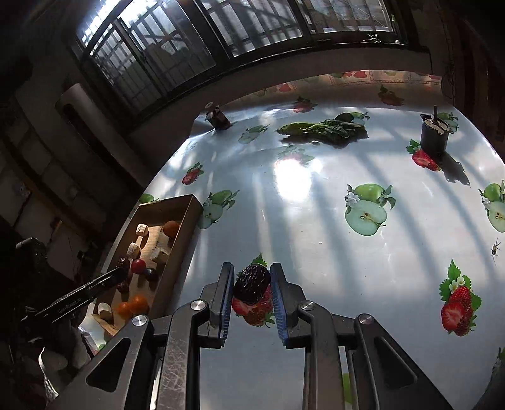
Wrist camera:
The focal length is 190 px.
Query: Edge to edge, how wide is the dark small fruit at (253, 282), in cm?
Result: Close to 1.8 centimetres.
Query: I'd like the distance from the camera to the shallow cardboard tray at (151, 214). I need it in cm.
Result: It's 43.5 centimetres away.
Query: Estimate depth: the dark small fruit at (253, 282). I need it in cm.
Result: It's 11.2 centimetres away.
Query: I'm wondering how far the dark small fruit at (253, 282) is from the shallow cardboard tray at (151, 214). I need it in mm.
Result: About 407 millimetres, straight-line.
